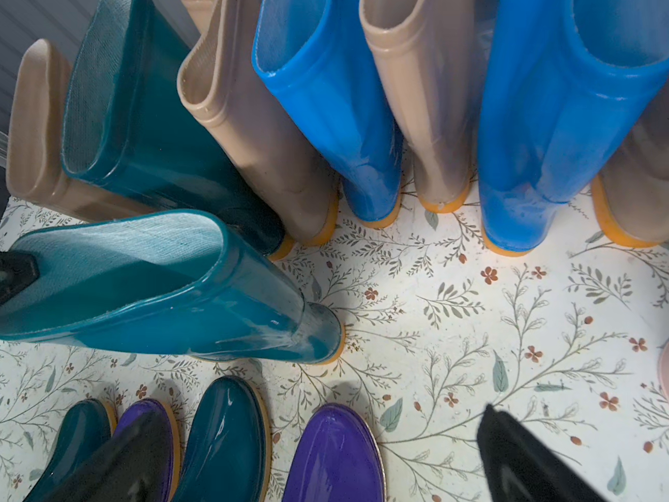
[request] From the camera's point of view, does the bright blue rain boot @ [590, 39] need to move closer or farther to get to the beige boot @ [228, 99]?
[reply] Farther.
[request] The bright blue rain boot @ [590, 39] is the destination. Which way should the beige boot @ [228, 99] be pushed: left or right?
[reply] Right.
